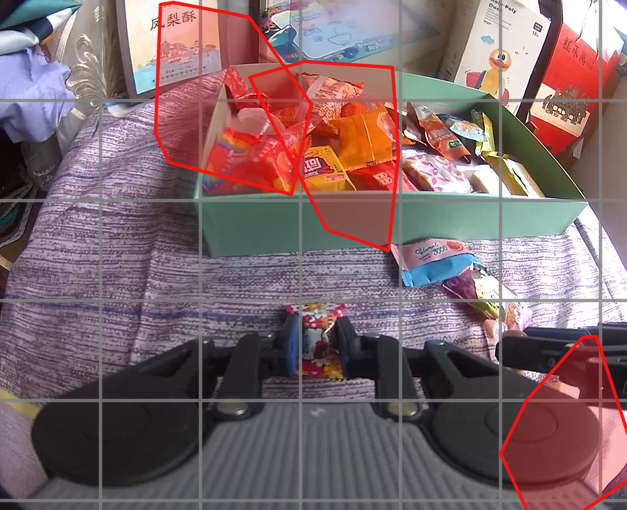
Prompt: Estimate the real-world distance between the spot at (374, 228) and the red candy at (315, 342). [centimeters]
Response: approximately 9cm

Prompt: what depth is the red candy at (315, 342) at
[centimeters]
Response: approximately 14cm

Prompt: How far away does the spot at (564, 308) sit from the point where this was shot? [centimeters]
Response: approximately 20cm

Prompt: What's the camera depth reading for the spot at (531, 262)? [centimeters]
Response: approximately 23cm

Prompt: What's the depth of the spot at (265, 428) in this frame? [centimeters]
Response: approximately 5cm

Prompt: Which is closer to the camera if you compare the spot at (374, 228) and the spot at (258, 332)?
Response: the spot at (258, 332)

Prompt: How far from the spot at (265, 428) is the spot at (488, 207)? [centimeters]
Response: approximately 22cm

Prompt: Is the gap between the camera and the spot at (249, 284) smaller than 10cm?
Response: nope

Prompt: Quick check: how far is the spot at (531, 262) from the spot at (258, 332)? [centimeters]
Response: approximately 25cm

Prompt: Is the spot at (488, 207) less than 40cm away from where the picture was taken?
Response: yep

